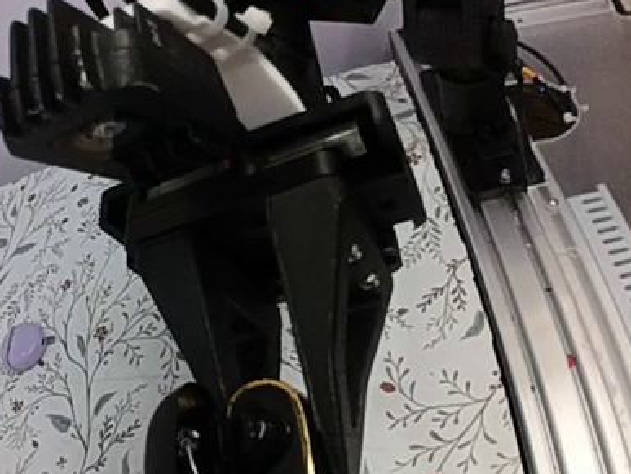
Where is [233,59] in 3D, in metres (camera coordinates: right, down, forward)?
(-0.020, -0.046, 0.137)

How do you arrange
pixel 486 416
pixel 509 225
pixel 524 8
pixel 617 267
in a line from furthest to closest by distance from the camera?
1. pixel 524 8
2. pixel 509 225
3. pixel 617 267
4. pixel 486 416

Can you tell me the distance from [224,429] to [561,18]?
2.133 feet

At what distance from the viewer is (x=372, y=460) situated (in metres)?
0.33

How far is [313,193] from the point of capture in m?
0.15

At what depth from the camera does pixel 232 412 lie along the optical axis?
136 millimetres

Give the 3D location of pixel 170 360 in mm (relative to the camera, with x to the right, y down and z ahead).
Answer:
(-116, 99, 428)

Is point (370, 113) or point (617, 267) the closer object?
point (370, 113)

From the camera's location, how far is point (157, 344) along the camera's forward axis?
0.44 metres

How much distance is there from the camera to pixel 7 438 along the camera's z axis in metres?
0.41

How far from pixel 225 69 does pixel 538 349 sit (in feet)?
0.98

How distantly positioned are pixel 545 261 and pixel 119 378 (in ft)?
1.15

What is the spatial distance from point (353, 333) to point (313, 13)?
0.15m

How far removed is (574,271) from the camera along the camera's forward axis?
0.38 meters

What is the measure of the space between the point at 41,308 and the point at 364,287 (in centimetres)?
44.9

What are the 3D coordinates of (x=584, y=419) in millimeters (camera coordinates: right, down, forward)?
(172, 112, 312)

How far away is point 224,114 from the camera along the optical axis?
124 mm

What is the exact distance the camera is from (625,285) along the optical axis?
363 mm

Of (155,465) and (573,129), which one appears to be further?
(573,129)

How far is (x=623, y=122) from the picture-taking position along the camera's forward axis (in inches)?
18.40

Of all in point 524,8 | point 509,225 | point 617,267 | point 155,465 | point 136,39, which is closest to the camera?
point 136,39

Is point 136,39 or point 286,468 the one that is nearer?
point 136,39
